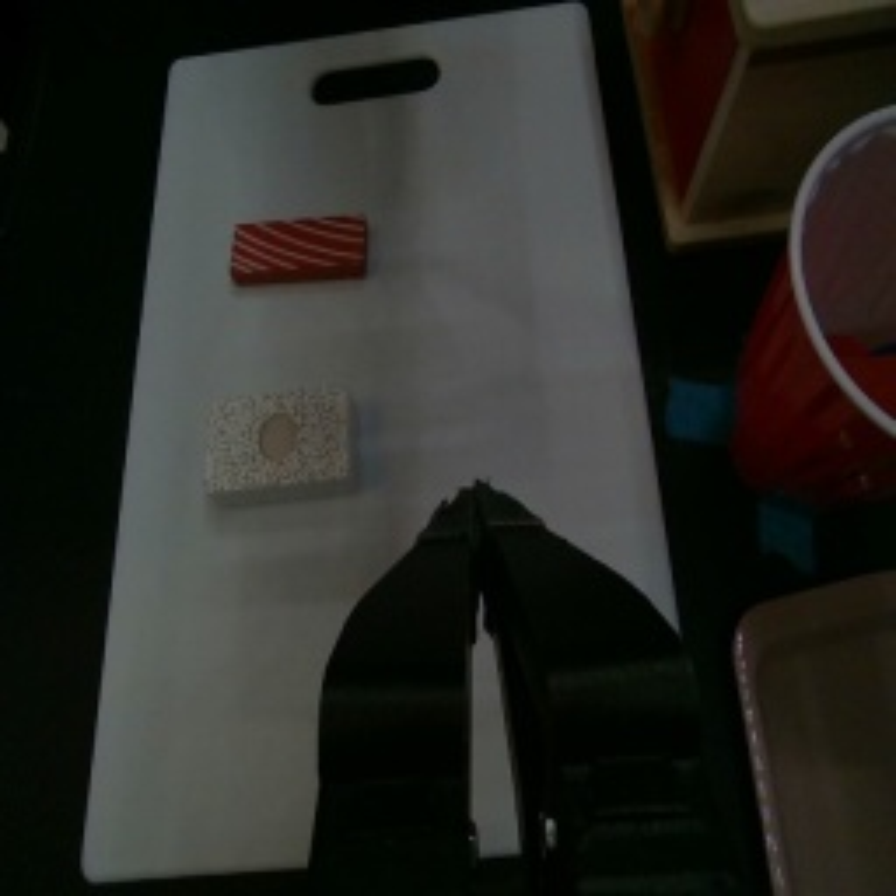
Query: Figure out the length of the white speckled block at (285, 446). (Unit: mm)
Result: approx. 66 mm
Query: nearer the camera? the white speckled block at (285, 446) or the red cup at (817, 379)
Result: the red cup
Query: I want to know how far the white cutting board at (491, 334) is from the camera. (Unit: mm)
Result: approx. 288 mm
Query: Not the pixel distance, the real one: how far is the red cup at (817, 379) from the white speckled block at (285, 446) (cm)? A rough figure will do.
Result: approx. 21 cm
